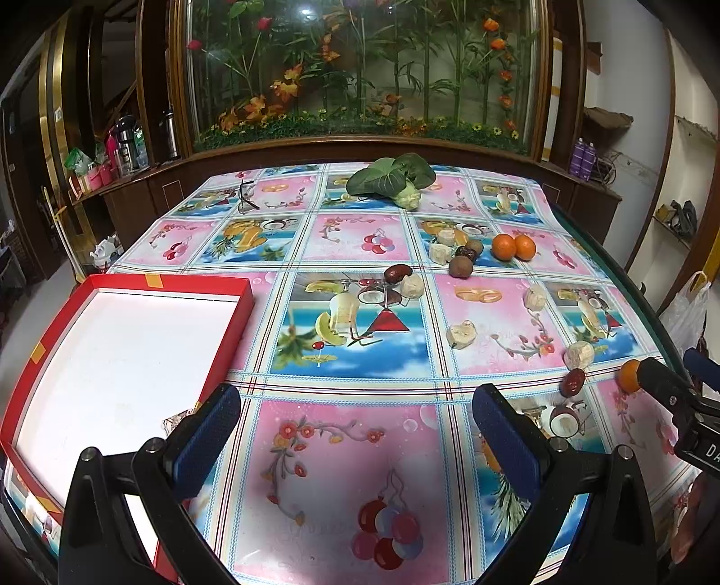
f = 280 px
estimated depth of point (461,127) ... 1.015m
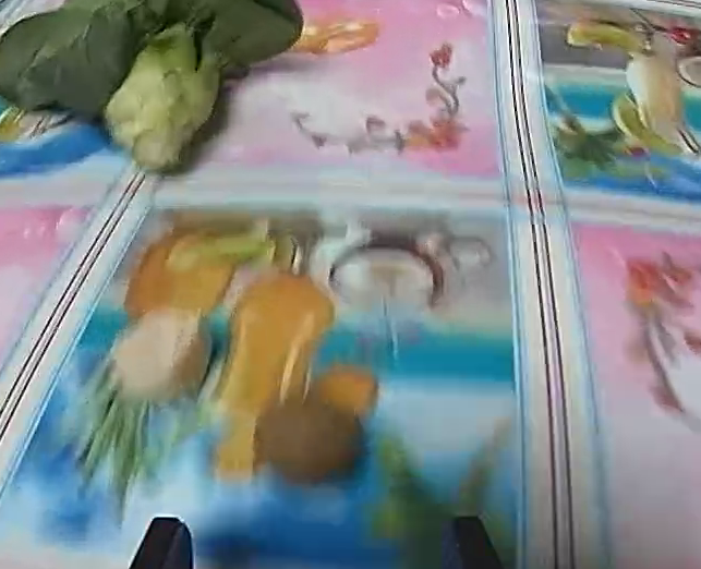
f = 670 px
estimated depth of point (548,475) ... 0.140m
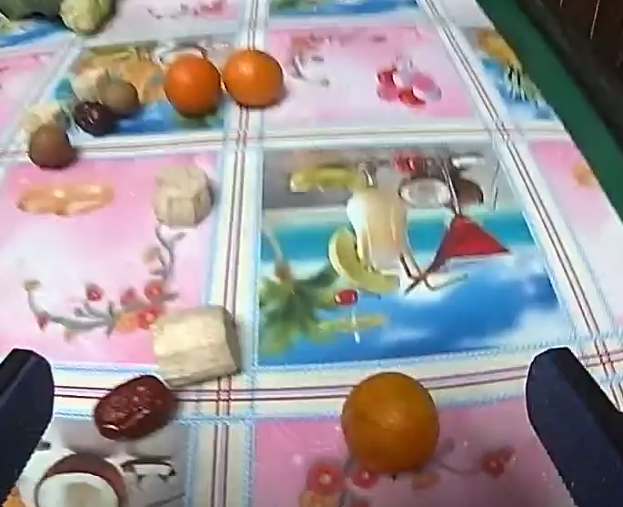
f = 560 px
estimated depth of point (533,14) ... 0.380m
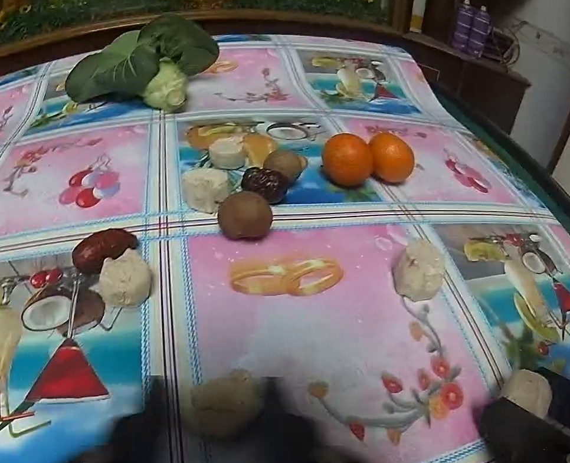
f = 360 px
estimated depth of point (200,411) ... 0.098m
